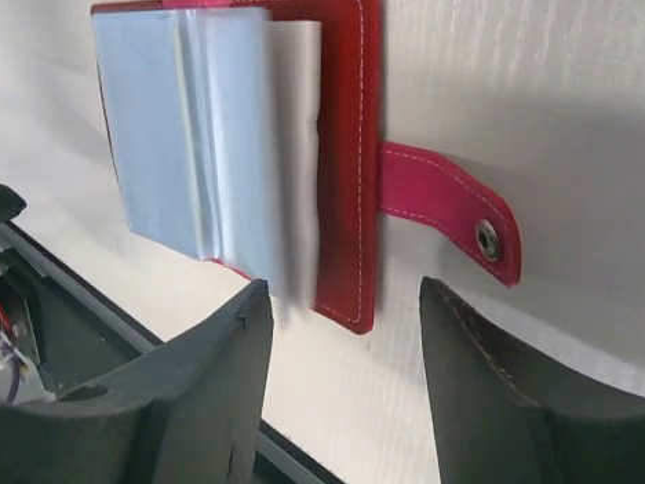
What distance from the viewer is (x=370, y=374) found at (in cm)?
18.8

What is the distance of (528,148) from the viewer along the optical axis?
0.123 meters

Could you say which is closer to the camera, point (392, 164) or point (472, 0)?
point (472, 0)

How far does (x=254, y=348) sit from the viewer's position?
11.9 cm

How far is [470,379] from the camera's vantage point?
0.290ft

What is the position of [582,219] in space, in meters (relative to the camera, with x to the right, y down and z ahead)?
(0.060, -0.005, 0.120)

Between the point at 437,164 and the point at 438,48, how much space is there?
0.095ft

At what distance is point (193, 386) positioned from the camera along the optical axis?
7.8cm

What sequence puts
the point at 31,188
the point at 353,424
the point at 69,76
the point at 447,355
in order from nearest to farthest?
the point at 447,355 → the point at 353,424 → the point at 69,76 → the point at 31,188

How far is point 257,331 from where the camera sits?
0.402 ft

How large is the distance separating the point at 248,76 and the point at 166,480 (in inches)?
5.19

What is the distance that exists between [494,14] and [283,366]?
156 mm

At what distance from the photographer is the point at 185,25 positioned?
0.185 metres

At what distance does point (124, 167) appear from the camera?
242 mm

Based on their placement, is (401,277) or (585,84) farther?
(401,277)

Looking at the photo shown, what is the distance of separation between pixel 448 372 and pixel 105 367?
0.312 meters

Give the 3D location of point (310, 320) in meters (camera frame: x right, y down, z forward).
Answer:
(-0.004, 0.029, 0.201)

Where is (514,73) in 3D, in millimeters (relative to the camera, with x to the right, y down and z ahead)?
(44, -39, 120)

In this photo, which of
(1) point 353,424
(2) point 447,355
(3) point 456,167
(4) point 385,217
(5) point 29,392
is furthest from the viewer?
(5) point 29,392

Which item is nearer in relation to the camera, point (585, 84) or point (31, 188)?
point (585, 84)

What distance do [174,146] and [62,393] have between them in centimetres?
31.9

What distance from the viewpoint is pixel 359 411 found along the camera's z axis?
199 mm

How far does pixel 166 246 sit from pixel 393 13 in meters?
0.146
